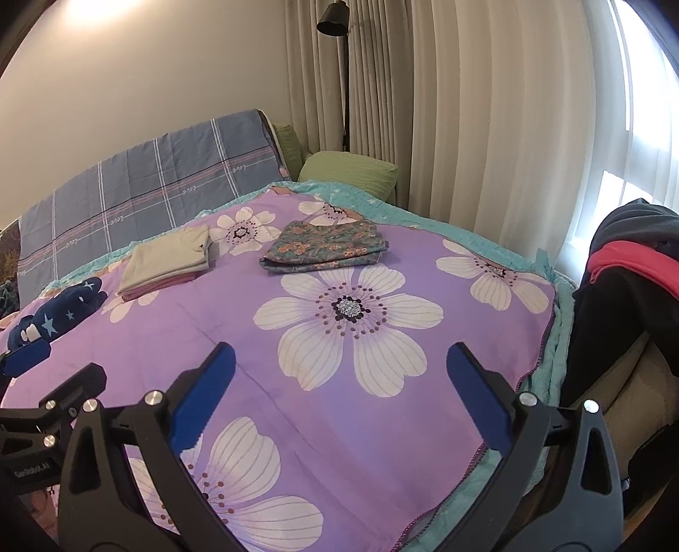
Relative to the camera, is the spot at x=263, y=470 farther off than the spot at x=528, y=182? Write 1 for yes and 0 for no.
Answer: 0
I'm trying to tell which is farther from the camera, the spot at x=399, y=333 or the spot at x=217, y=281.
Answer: The spot at x=217, y=281.
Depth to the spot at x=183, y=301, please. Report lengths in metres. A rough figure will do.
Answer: Roughly 0.40 m.
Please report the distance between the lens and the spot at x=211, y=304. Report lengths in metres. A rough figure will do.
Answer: Roughly 0.38 m.
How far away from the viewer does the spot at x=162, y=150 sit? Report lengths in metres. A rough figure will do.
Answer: Roughly 0.92 m.
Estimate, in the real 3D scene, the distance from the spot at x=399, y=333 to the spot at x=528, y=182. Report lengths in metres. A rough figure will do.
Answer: Roughly 0.69 m.
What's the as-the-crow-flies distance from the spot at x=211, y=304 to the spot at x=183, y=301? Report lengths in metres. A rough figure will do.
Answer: Roughly 0.07 m.
